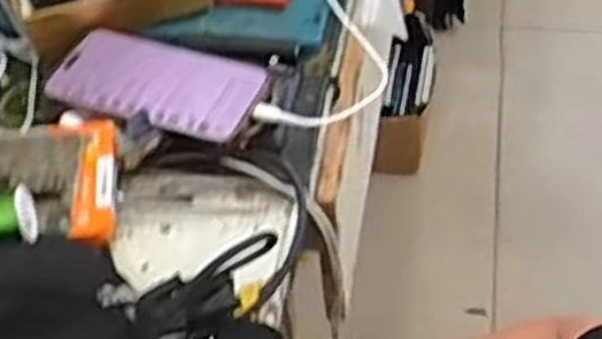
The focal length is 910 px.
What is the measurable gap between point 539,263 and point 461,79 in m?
0.46

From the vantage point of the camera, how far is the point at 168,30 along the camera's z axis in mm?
763

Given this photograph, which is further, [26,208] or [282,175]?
[282,175]

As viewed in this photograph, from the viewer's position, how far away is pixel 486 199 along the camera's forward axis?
163.6 cm

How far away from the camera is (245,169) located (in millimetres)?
657

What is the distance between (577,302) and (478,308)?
17.2cm

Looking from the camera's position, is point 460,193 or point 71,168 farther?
point 460,193

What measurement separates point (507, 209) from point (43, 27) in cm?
108.0

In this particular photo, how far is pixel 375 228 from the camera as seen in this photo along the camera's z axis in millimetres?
1542

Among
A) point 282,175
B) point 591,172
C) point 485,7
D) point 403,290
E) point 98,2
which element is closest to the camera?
point 282,175

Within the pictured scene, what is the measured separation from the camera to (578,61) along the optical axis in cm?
182.3

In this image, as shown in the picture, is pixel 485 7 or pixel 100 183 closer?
pixel 100 183

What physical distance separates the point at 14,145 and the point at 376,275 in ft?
3.07

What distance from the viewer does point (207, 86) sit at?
27.16 inches

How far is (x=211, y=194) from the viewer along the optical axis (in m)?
0.65

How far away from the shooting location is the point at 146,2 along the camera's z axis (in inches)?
29.54

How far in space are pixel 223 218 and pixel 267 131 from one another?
73 mm

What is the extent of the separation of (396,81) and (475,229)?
314 millimetres

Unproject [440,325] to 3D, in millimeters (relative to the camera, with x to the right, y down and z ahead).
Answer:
(227, 255, 1477)

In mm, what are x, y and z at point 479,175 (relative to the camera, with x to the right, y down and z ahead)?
(331, 11, 1664)

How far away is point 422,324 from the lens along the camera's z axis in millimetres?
1476

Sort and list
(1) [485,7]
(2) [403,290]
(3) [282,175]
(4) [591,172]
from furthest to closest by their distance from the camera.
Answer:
(1) [485,7] > (4) [591,172] > (2) [403,290] > (3) [282,175]

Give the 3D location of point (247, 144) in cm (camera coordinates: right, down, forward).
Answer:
(-3.8, -1.8, 66.5)
